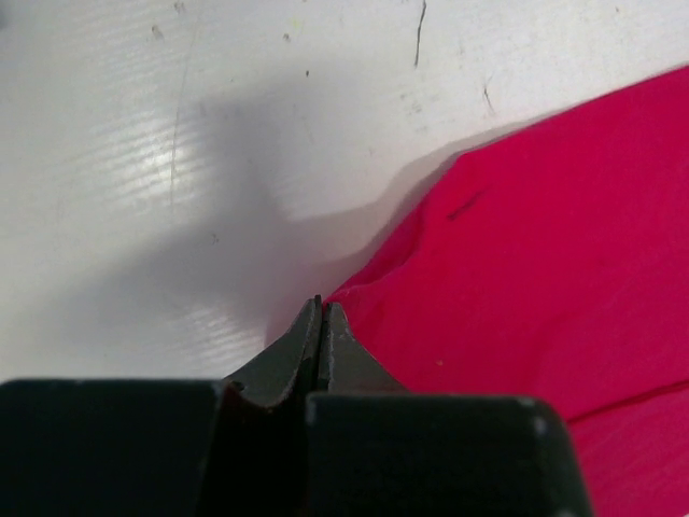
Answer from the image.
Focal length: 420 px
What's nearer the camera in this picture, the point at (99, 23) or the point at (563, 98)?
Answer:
The point at (99, 23).
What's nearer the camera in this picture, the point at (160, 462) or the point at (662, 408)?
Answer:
The point at (160, 462).
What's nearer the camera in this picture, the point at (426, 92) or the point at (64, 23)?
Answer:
The point at (64, 23).
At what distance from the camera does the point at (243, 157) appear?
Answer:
0.177 meters.
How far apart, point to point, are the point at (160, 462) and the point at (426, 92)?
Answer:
0.191 meters.
